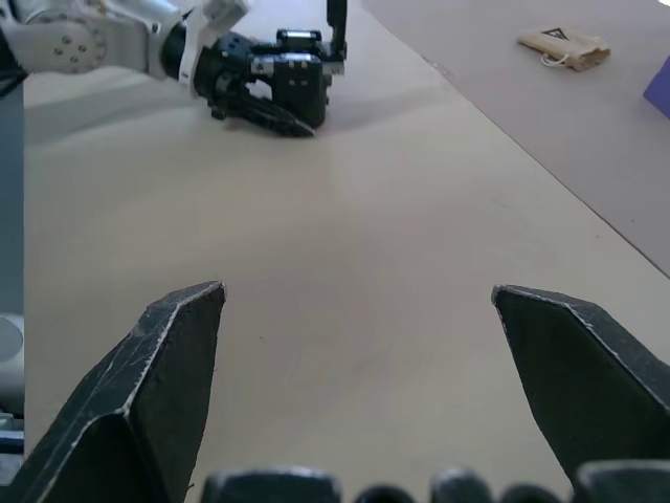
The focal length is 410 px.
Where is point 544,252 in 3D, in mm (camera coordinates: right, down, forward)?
(143, 3, 281)

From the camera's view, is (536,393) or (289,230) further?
(289,230)

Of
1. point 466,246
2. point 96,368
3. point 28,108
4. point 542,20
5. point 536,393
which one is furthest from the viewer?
point 542,20

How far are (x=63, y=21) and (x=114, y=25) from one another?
36mm

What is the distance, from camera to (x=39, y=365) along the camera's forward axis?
0.220m

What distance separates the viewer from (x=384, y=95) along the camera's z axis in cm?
40.4

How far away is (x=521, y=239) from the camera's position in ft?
0.946

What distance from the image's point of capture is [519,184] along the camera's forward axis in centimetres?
32.5

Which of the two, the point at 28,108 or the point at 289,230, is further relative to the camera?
the point at 28,108

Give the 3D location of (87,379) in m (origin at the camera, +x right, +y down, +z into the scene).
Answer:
(-0.038, 0.020, 0.062)

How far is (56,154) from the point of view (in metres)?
0.334

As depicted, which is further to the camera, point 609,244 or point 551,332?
point 609,244

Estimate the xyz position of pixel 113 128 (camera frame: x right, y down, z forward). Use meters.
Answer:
(-0.198, -0.105, 0.360)

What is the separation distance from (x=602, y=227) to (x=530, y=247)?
6.2cm

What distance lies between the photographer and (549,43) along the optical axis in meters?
0.453

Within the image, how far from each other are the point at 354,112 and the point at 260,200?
14.0 cm

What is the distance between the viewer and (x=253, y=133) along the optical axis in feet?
1.187

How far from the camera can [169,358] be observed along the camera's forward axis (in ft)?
0.225

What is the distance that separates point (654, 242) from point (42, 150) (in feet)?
1.571

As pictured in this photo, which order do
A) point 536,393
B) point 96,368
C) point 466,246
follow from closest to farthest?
1. point 96,368
2. point 536,393
3. point 466,246

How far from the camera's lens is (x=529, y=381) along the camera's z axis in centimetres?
9.0

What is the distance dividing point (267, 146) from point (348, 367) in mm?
207

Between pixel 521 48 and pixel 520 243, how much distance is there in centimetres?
30.4
